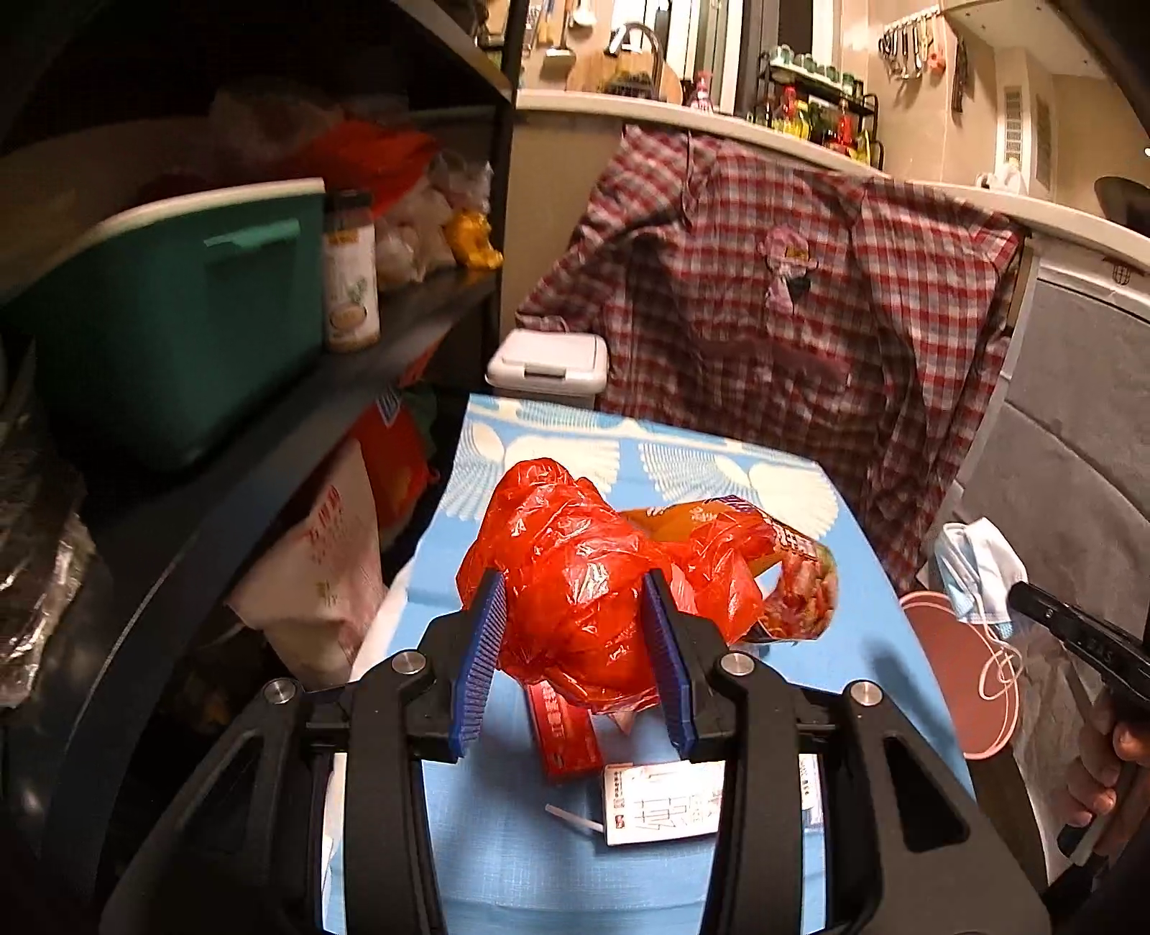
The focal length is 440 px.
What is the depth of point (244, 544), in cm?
20.2
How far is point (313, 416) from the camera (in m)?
0.271
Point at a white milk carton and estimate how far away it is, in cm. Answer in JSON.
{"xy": [669, 806], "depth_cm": 17.7}
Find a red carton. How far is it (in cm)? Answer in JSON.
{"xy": [561, 741], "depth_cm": 22.3}
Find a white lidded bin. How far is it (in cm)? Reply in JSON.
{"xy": [550, 360], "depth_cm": 69.6}
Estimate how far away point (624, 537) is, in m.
0.126
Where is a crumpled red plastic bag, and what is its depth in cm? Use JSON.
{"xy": [576, 576], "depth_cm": 11.3}
